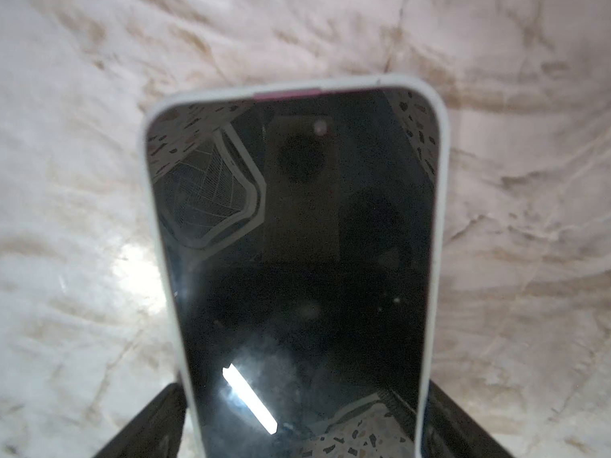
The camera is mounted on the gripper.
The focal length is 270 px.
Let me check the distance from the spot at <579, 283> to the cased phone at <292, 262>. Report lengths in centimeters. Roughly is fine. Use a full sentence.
The spot at <579, 283> and the cased phone at <292, 262> are 9 centimeters apart.

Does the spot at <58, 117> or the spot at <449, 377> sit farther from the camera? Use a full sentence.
Comparing the spot at <58, 117> with the spot at <449, 377>, the object at greater depth is the spot at <449, 377>.

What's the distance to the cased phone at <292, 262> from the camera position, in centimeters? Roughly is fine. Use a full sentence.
Relative to the camera, the cased phone at <292, 262> sits at a depth of 8 centimeters.

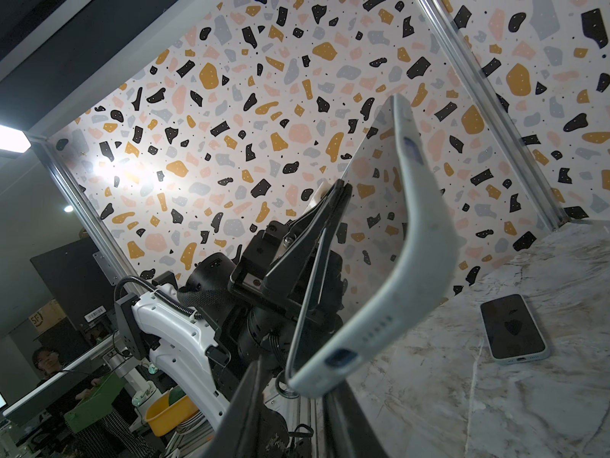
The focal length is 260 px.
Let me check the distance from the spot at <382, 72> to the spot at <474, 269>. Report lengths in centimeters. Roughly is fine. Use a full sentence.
The spot at <382, 72> and the spot at <474, 269> are 55 centimeters apart.

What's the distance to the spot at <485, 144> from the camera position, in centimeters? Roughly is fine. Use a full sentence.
Relative to the camera, the spot at <485, 144> sits at a depth of 68 centimeters.

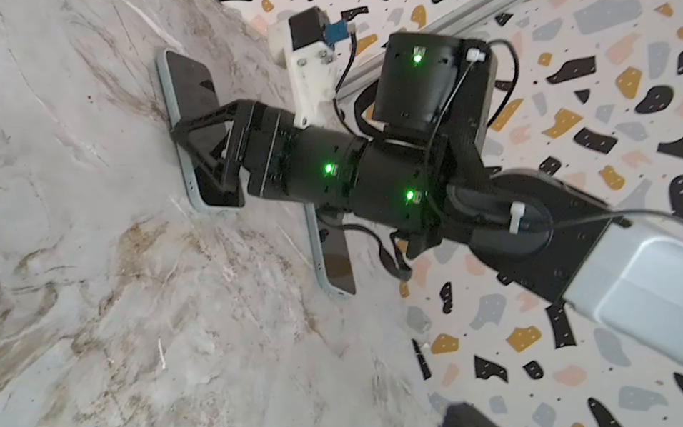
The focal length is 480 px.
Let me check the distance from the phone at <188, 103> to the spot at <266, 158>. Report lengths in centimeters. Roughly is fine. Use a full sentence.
The phone at <188, 103> and the spot at <266, 158> are 11 centimeters apart.

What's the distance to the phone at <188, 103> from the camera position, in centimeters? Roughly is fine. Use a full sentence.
Relative to the camera, the phone at <188, 103> sits at a depth of 41 centimeters.

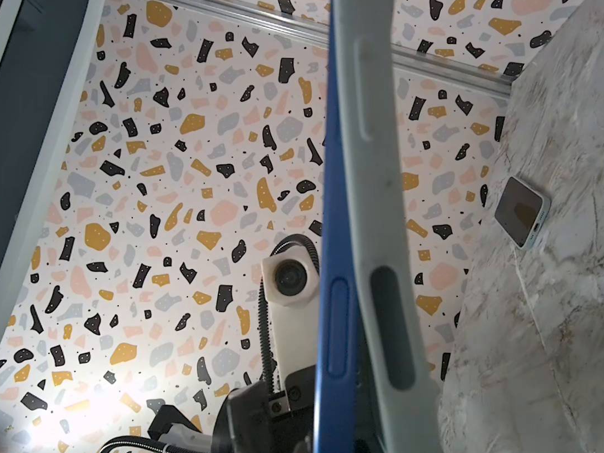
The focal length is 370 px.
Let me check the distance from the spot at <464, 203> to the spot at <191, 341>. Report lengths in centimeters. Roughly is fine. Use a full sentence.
The spot at <464, 203> and the spot at <191, 341> are 66 centimeters apart.

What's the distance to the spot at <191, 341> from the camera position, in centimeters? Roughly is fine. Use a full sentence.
Relative to the camera, the spot at <191, 341> sits at a depth of 83 centimeters.

